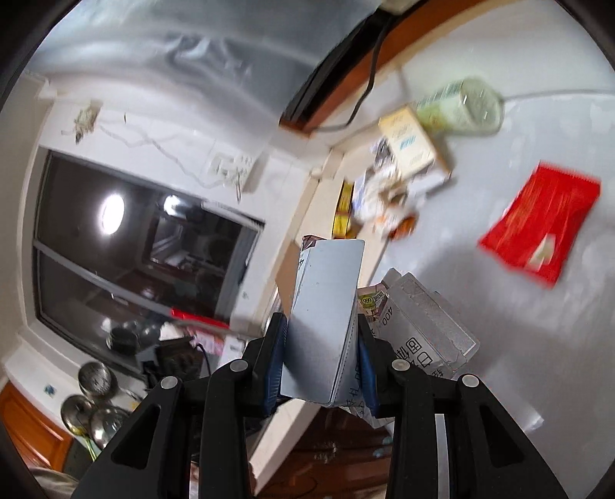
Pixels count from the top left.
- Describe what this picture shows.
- A wide-angle view of a kitchen-like room, with a black gripper at a grey box and various packages lying on a pale surface.
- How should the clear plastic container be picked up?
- Gently, so it isn't crushed.
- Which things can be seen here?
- A grey box between black gripper fingers, a red packet, a clear plastic container, a greenish jar, some small packages, a window and some metal pans.
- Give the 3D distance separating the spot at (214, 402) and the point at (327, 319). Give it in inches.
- 2.5 inches
